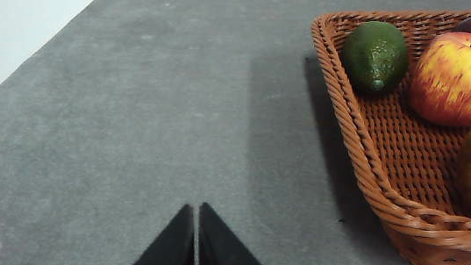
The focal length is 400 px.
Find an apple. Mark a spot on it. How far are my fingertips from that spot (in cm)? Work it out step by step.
Where the fingertips would meet: at (200, 215), depth ~ 12.3 cm
Apple: at (440, 75), depth ~ 29.7 cm
Forward = object depth - fingertip depth = 29.7 - 12.3 = 17.4 cm
Right of the fingertips ~ 18.0 cm
Down from the fingertips ~ -6.2 cm
Straight-line distance = sqrt(forward**2 + right**2 + down**2) = sqrt(17.4**2 + 18.0**2 + (-6.2)**2) = 25.8 cm
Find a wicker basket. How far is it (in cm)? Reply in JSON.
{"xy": [403, 154], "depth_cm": 30.1}
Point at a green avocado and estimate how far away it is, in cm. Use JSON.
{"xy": [374, 49], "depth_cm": 34.6}
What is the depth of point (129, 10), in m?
0.652
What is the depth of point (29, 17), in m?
0.765
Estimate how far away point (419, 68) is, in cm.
31.3
